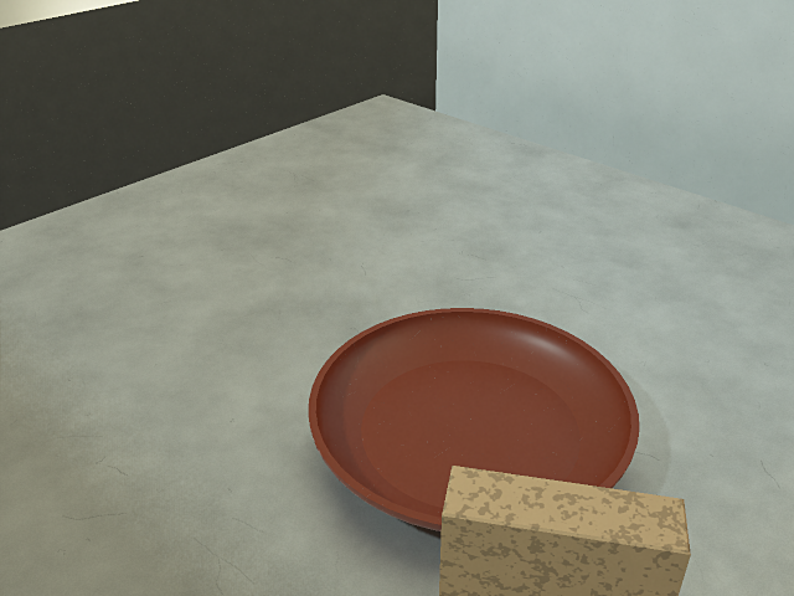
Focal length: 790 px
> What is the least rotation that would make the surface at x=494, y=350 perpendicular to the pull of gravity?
About 26°.
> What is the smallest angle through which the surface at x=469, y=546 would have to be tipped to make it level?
About 90°.
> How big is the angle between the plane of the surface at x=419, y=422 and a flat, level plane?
About 0°.
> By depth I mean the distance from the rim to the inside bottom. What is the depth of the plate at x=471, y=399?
About 1 inch.
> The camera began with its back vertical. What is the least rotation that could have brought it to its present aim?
About 33°.
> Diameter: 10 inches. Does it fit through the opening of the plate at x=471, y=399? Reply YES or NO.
NO.
